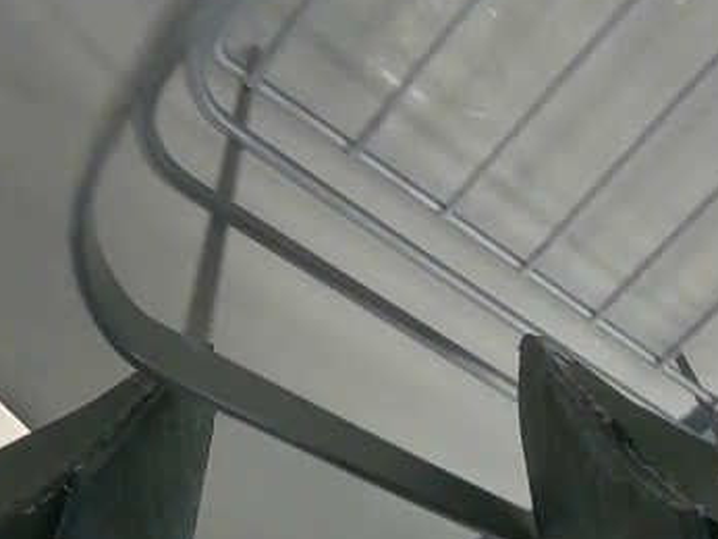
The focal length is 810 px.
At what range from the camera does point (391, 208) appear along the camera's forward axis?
0.227 metres

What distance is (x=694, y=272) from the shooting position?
0.258m

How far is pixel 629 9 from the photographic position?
0.682ft

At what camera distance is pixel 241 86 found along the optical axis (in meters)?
0.201

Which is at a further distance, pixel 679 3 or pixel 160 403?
pixel 679 3

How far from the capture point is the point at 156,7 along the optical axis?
188 mm

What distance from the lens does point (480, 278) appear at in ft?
0.803

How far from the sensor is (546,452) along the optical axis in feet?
0.411

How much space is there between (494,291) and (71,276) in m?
0.123

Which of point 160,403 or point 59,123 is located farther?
point 59,123

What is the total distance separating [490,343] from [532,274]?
27 millimetres

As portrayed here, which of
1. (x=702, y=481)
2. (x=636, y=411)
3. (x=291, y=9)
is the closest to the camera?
(x=702, y=481)

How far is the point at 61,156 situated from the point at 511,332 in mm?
143

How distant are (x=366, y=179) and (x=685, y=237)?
0.342 feet

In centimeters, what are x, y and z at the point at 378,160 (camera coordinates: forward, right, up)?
(21.8, 0.5, 2.9)

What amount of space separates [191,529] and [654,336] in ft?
0.611

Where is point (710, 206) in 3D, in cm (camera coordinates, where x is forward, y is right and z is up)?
(24.5, 10.7, 1.9)

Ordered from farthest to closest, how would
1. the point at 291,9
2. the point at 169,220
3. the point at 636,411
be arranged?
the point at 169,220 > the point at 291,9 > the point at 636,411

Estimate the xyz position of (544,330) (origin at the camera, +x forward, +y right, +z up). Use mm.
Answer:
(260, 59, -20)

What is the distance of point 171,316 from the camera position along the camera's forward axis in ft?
0.761

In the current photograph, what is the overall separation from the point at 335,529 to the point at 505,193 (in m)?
0.138

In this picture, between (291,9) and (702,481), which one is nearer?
(702,481)

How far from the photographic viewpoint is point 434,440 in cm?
27.6
